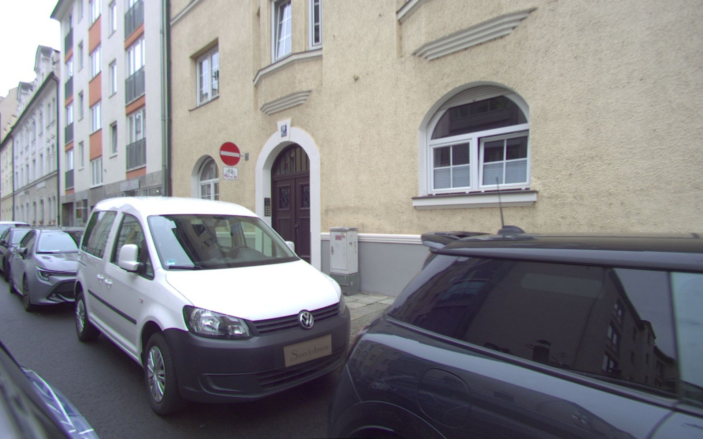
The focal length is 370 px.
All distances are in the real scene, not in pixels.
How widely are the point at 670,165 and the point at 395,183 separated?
3.52 m

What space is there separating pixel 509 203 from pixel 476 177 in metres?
0.76

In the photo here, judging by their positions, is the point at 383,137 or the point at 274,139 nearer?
the point at 383,137

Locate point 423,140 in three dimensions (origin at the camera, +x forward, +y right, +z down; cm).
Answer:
(608, 129, -126)

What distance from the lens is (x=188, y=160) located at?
1152cm

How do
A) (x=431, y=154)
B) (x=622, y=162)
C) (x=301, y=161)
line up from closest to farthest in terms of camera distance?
1. (x=622, y=162)
2. (x=431, y=154)
3. (x=301, y=161)

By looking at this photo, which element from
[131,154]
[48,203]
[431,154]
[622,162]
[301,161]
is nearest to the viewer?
[622,162]

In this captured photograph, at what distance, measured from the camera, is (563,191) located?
458 centimetres

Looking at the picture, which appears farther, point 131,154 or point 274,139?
point 131,154

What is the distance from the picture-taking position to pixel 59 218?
78.0ft

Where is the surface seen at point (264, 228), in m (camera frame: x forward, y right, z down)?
(4.48, -0.99, 0.12)

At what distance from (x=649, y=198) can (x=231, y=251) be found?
16.9ft

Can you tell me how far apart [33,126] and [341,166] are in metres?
36.7

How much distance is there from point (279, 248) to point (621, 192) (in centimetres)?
400

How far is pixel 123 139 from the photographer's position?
15.6 meters

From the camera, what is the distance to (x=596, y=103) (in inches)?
173

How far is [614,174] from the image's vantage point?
167 inches

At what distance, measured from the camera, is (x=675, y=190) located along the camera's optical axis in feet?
12.8

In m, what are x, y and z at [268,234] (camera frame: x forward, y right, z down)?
(4.42, -0.94, 0.19)

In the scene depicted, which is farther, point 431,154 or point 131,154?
point 131,154

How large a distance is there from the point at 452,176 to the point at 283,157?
4.55 meters

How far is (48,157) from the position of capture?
26744 millimetres

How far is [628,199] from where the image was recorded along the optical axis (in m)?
4.16
